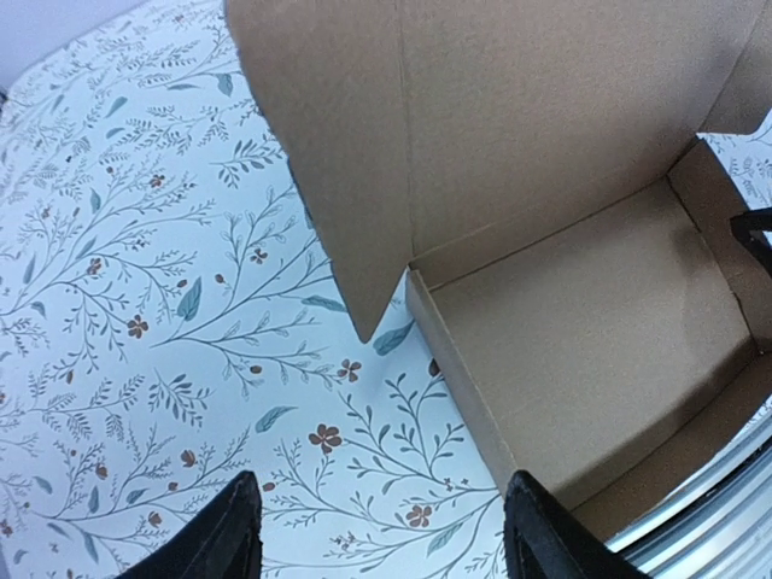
**What's the distance from the claw tips to the box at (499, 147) in centimetres?**
around 13.7 centimetres

